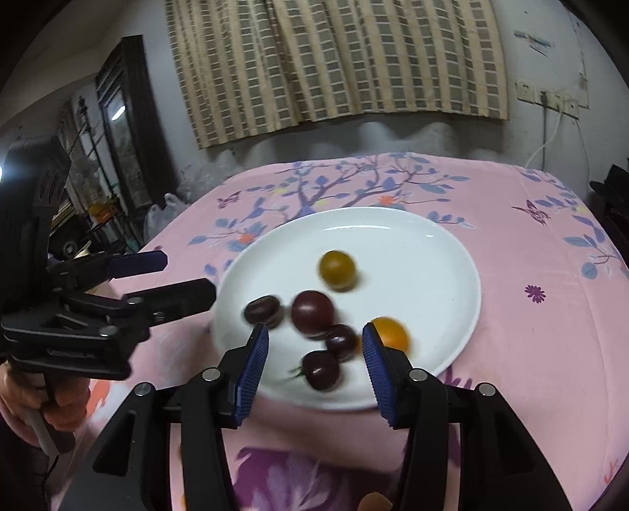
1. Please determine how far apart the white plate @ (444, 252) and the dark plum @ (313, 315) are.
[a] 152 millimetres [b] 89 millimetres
[a]
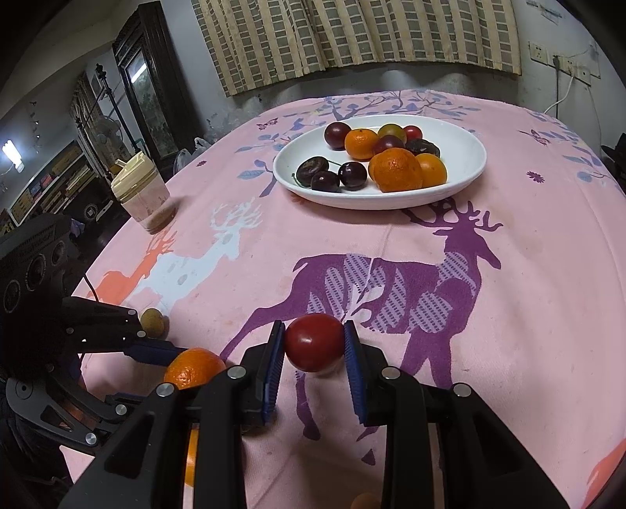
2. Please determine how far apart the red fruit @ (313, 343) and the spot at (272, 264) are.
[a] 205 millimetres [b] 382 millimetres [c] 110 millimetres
[c]
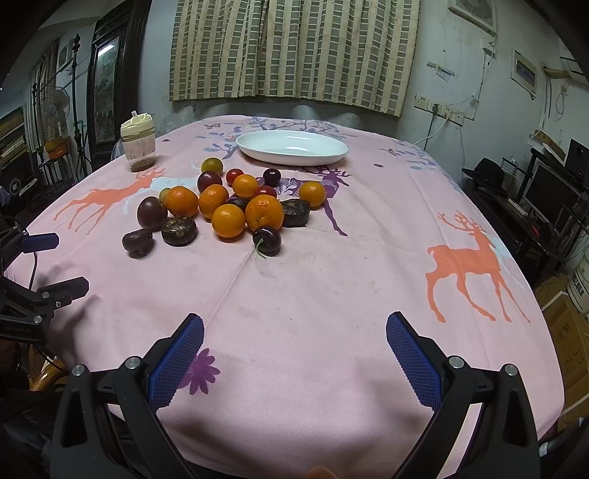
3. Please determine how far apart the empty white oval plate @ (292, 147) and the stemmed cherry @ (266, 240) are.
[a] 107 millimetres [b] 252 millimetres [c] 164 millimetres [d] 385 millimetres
[d]
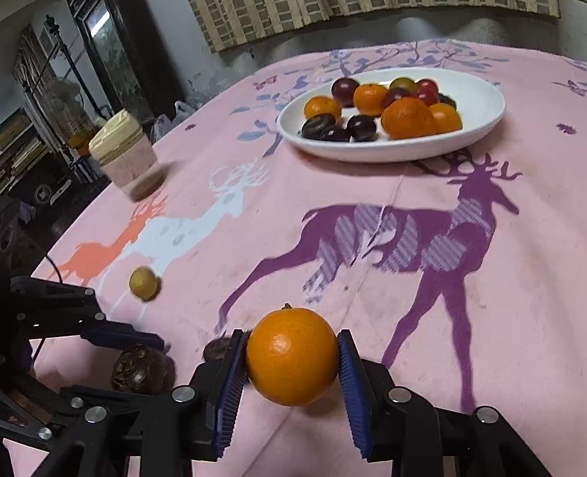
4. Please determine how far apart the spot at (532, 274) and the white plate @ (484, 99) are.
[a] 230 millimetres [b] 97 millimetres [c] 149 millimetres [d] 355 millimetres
[a]
